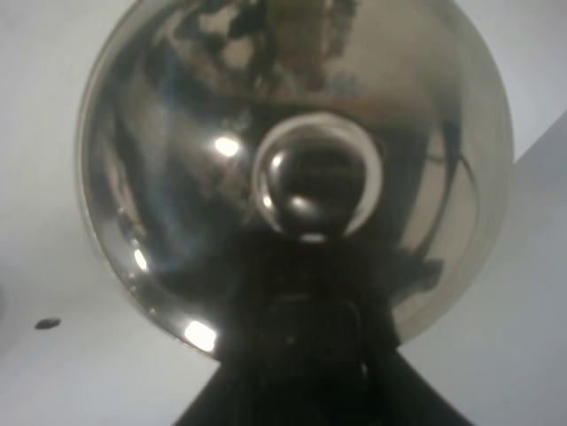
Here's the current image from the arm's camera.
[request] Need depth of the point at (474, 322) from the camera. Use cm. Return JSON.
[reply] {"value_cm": 37.0}
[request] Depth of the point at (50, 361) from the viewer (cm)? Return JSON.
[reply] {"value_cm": 28.3}
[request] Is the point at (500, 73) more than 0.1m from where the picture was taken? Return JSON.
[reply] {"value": true}
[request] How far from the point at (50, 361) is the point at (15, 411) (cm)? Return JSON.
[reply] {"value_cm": 5.0}
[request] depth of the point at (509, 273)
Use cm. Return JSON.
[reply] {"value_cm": 35.6}
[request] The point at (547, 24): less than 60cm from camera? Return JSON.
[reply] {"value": true}
